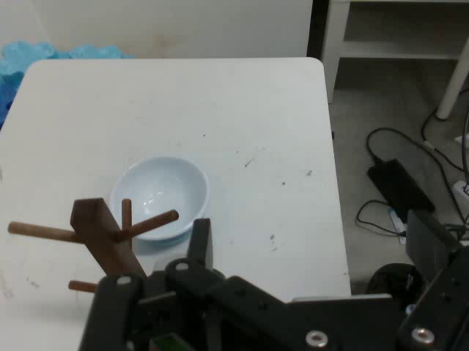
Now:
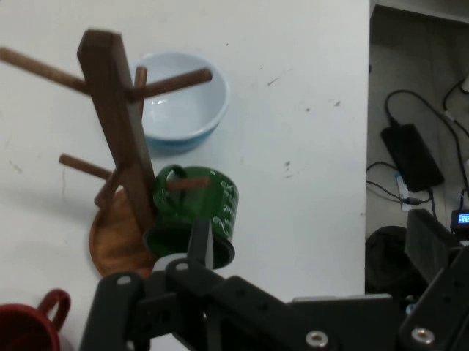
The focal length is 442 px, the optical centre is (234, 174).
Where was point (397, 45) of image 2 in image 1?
[368, 87]
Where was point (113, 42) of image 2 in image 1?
[97, 207]
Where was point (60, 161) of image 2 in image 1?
[69, 287]
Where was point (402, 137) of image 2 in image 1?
[388, 174]
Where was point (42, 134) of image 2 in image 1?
[51, 249]
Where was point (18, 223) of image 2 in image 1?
[40, 335]
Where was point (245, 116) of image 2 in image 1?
[228, 199]
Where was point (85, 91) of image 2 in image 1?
[79, 241]
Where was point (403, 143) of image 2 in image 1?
[390, 179]
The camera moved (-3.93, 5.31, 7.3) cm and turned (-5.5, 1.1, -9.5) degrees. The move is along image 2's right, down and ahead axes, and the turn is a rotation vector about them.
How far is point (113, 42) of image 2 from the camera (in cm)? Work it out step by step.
Same point in image 1: (97, 207)
Lens distortion: small
Without the rotation = (97, 207) rotated by (5.5, -1.1, 9.5) degrees = (88, 141)
Disparity in y = 141 - 42 = 99 px
Pixels from centre = 141 - 174 = -33 px
Depth = (focal length × move down - pixels from centre × move ahead) / disparity = (442 × 5.31 - (-33) × 7.3) / 99 = (2347.02 - (-240.9)) / 99 = 2587.92 / 99 = 26.1 cm
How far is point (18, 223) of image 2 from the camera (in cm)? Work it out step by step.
Same point in image 1: (40, 335)
Lens distortion: small
Without the rotation = (40, 335) rotated by (5.5, -1.1, 9.5) degrees = (15, 256)
Disparity in y = 256 - 223 = 33 px
Pixels from centre = 256 - 174 = 82 px
Depth = (focal length × move down - pixels from centre × move ahead) / disparity = (442 × 5.31 - 82 × 7.3) / 33 = (2347.02 - 598.6) / 33 = 1748.42 / 33 = 53.0 cm
